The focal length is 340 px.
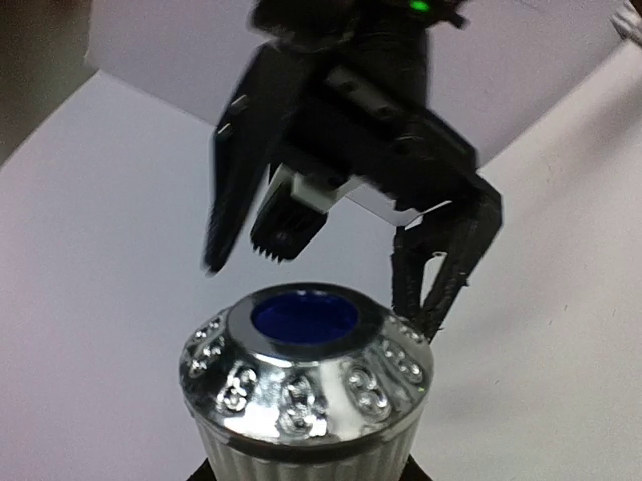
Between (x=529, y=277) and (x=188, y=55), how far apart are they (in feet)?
2.630

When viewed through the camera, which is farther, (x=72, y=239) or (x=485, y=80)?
(x=485, y=80)

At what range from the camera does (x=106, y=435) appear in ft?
1.314

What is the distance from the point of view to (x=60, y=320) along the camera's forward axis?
1.471 feet

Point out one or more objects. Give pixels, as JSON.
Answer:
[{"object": "water faucet", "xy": [303, 386]}, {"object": "green light", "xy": [419, 7]}, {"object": "white insert", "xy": [322, 195]}]

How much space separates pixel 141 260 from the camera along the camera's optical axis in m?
0.572

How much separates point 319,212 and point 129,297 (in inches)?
18.44

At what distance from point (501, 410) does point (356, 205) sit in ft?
2.094

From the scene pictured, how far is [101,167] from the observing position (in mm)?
612

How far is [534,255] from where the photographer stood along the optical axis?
0.458 meters

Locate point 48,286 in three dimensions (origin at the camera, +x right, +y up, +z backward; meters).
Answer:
(-0.453, -0.089, -0.461)

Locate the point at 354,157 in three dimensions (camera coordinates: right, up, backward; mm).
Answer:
(21, 38, -167)

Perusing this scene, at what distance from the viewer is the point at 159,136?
721 mm

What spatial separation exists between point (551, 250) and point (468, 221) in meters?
0.400

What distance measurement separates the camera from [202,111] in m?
0.788

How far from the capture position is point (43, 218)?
1.648ft

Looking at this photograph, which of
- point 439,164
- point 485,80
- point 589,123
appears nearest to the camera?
point 439,164

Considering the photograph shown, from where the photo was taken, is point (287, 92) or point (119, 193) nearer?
point (287, 92)
